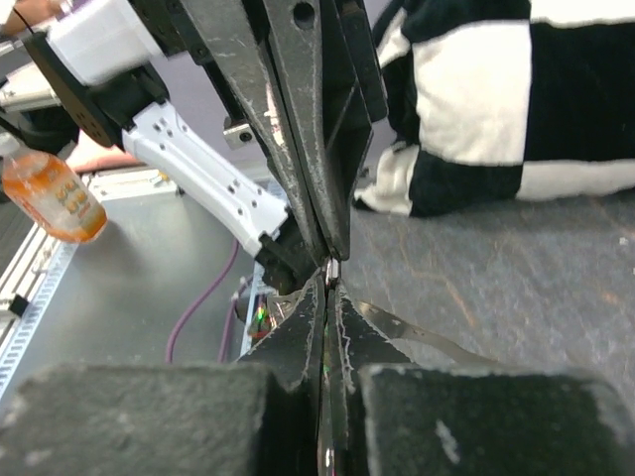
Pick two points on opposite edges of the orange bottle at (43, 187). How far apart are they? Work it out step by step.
True span ≈ 9.8 cm
Edge pixels: (23, 209), (66, 164)
Span in pixels = √((66 - 23)² + (209 - 164)²) = 62 px
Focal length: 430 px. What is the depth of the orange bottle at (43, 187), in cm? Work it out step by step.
Distance = focal length · true span / span in pixels = 430 · 9.8 / 62 = 68.0 cm
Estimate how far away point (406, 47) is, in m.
0.531
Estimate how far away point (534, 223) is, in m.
0.601
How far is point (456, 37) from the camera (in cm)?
48.7
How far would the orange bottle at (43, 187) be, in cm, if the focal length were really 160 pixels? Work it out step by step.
Distance = focal length · true span / span in pixels = 160 · 9.8 / 62 = 25.3 cm
